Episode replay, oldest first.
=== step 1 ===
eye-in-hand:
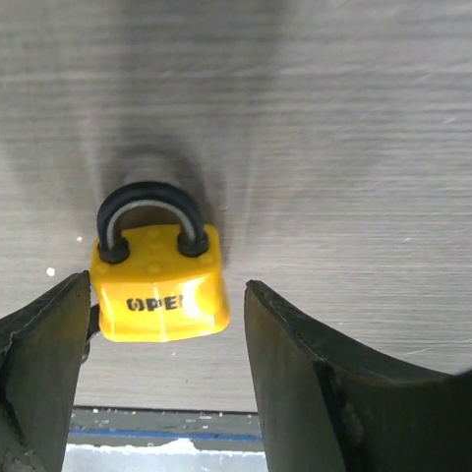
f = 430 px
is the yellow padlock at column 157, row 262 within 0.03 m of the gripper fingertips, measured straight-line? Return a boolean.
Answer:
true
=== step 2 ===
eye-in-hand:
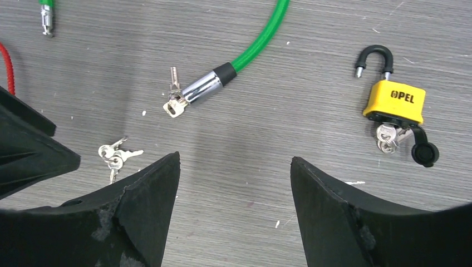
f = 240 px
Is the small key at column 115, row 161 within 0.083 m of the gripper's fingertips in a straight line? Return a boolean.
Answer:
false
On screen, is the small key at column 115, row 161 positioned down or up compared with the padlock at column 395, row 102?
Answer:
down
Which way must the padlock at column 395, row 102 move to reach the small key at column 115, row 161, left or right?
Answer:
left
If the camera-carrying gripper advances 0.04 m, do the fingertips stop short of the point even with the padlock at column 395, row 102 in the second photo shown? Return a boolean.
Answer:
true
